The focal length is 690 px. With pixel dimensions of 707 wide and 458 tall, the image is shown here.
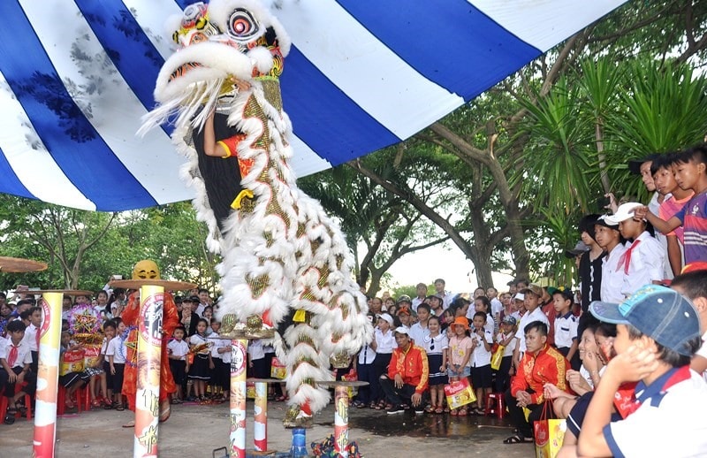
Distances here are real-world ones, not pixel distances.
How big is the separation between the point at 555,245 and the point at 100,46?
180 inches

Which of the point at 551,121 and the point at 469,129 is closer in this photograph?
the point at 551,121

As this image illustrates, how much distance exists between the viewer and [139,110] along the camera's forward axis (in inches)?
203

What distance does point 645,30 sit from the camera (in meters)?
9.96

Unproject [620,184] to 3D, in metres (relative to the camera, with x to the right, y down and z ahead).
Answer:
(2.02, -0.34, 5.24)

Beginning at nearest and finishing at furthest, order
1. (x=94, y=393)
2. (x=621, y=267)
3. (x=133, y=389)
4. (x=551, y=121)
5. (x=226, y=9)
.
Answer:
(x=226, y=9), (x=621, y=267), (x=551, y=121), (x=133, y=389), (x=94, y=393)

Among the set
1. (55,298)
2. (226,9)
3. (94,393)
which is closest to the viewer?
(55,298)

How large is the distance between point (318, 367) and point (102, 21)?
108 inches

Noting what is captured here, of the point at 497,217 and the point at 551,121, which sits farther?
the point at 497,217

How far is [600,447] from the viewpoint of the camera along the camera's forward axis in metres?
1.99

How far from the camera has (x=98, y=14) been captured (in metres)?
4.63

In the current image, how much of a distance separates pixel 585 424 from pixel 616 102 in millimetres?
3890

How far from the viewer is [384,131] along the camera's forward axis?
5.08 meters

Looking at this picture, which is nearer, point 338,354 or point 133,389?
point 338,354

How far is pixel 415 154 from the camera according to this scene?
13984 millimetres

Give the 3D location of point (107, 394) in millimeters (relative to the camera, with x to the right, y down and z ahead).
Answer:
(-3008, 2025, 8484)

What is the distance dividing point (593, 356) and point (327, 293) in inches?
56.1

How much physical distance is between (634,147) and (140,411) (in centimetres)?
374

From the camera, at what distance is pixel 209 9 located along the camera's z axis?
11.5 ft

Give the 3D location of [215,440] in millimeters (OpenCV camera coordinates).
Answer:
(-1152, 1764, 5785)

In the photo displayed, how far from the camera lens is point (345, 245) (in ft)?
13.4

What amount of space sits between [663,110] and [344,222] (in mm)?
9654

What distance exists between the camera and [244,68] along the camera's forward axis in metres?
3.39
